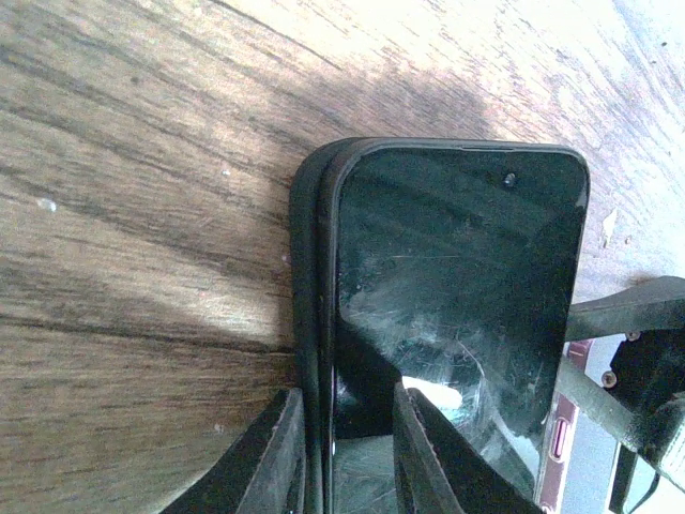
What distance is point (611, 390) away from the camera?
16.4cm

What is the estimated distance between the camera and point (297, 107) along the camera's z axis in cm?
8.9

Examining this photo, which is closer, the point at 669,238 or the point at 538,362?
the point at 538,362

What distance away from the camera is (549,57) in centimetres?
14.8

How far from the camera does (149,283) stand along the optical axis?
0.249 ft

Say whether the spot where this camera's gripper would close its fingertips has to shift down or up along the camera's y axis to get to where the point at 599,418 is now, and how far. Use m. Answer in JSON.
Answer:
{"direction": "down", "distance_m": 0.019}

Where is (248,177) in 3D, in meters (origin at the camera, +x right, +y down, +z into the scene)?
(-0.020, -0.017, 0.085)

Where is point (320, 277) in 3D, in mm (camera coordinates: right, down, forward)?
(-5, 4, 87)

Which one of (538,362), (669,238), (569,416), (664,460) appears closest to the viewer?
(664,460)

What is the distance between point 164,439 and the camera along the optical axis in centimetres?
8.2

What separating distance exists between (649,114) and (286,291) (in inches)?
8.86

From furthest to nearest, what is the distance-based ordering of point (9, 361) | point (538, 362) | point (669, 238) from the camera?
1. point (669, 238)
2. point (538, 362)
3. point (9, 361)

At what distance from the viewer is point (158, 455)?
0.082 m

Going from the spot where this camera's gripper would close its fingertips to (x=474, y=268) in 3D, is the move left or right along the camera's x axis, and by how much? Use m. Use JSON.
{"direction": "right", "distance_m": 0.031}

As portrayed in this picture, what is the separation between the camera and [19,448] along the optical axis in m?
0.067

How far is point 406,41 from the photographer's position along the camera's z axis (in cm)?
10.5

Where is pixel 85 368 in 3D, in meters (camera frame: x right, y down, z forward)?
(-0.045, 0.019, 0.071)

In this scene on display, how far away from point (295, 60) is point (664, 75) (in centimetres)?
23.0

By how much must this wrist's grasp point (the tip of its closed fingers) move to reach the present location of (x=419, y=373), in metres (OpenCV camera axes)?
(0.017, -0.007, 0.007)

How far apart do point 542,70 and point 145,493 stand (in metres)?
0.169

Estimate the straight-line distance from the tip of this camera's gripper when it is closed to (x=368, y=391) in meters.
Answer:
0.007

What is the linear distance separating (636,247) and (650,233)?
0.022 m

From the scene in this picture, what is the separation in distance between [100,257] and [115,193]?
0.037ft

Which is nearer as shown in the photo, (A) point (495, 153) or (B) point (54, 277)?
(B) point (54, 277)

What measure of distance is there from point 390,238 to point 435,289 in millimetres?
19

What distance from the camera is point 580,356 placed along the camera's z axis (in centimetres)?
18.7

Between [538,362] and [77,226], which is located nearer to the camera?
[77,226]
